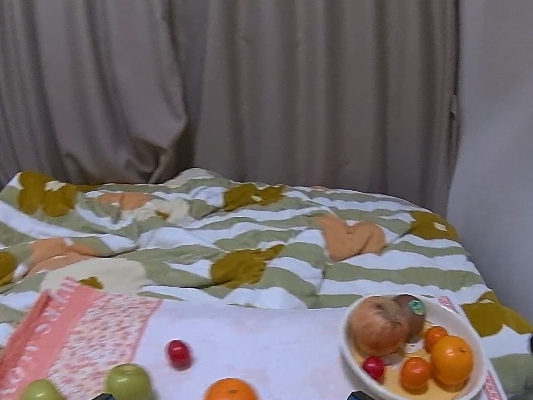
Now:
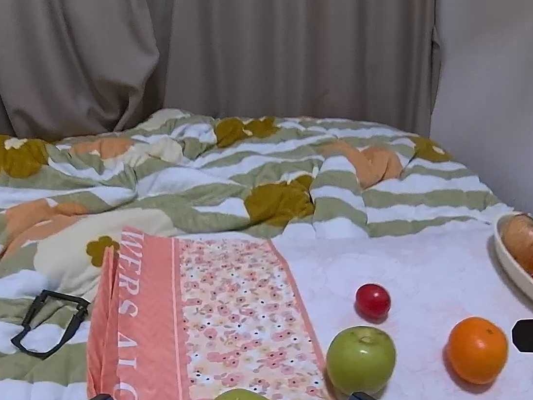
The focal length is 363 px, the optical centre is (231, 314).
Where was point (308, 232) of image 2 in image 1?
[244, 296]
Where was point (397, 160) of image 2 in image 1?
[381, 235]
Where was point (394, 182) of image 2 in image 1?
[370, 257]
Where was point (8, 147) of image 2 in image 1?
[47, 188]
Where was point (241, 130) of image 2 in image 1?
[249, 196]
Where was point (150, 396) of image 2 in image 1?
[27, 378]
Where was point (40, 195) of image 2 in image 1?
[63, 233]
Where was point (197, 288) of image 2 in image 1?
[85, 325]
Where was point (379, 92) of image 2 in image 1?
[400, 165]
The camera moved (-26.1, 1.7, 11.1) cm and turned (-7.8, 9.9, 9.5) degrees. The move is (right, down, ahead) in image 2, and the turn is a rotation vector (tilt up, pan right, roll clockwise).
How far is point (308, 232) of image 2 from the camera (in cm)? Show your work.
Match in image 1: (244, 296)
Lens distortion: small
Without the rotation = (244, 296) rotated by (7.8, -9.9, -9.5) degrees = (173, 249)
Shift in x = 173 - 308 = -135 px
Pixels from centre = 173 - 231 = -58 px
Depth = (focal length · move right - pixels from centre · move ahead) / shift = (363 · (-26.1) - (-58) · 11.1) / (-135) = (-9474.3 - (-643.8)) / (-135) = -8830.5 / (-135) = 65.4 cm
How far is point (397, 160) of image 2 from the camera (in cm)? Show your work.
Match in image 1: (381, 235)
Lens distortion: too large to triangulate
Depth ≈ 89.5 cm
